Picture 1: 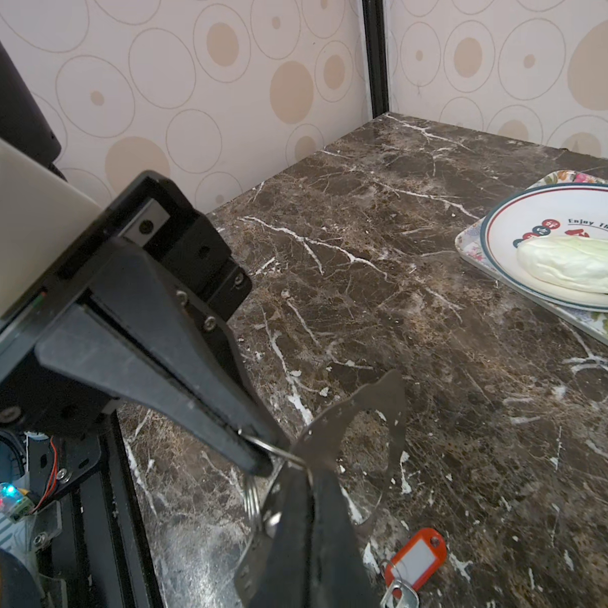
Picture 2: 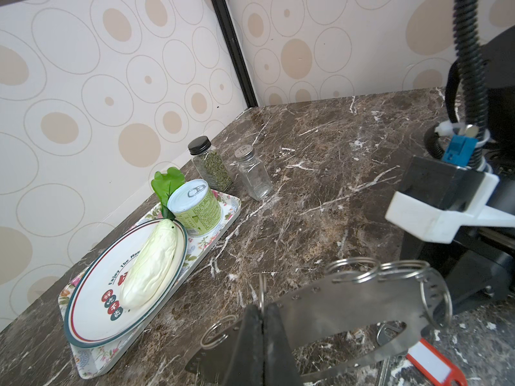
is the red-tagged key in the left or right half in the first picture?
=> right
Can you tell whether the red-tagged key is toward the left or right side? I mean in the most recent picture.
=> right
